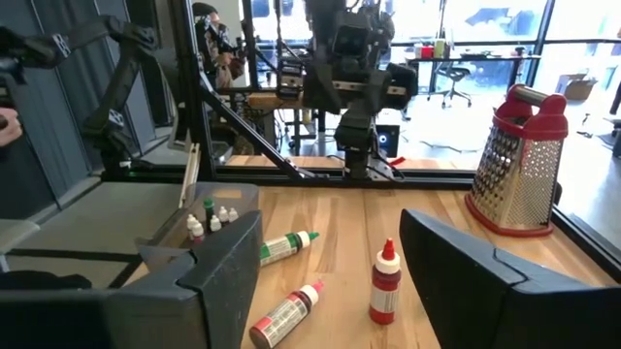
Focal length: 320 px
### Estimate the camera-relative 3D coordinates of the red-capped bottle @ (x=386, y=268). Units: cm. Axes: x right, y down, z forward.
(9.1, 11.2, 36.6)

### xyz of the red-handled grater relative to the camera, in cm, axes x right, y down, z forward.
(34.7, 4.7, 54.0)

